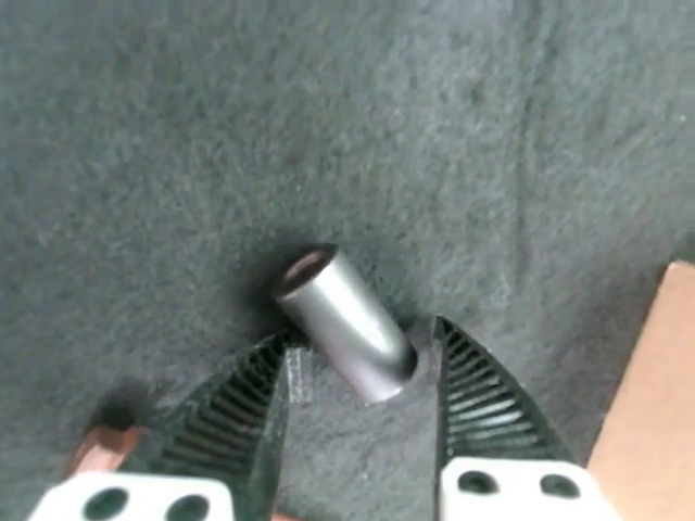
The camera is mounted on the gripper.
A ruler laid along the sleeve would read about 4 cm.
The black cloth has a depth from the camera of 11 cm.
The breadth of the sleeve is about 2 cm.
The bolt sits 12 cm from the camera.
